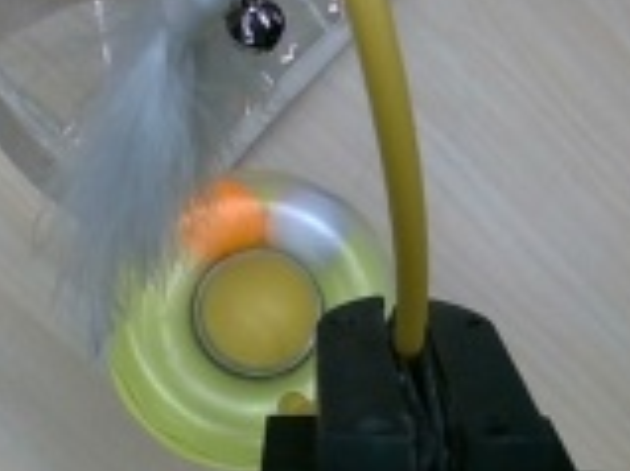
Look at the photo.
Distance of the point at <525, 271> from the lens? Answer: 17 in from the camera.
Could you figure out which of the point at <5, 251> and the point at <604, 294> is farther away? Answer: The point at <604, 294> is the farther one.
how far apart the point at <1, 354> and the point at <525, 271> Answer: 10 in
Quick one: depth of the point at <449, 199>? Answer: It's about 16 in away.
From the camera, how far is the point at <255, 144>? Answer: Roughly 16 in.
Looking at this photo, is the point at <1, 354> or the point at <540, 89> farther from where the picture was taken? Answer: The point at <540, 89> is further.
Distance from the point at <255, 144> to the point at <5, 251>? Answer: Estimated: 5 in.
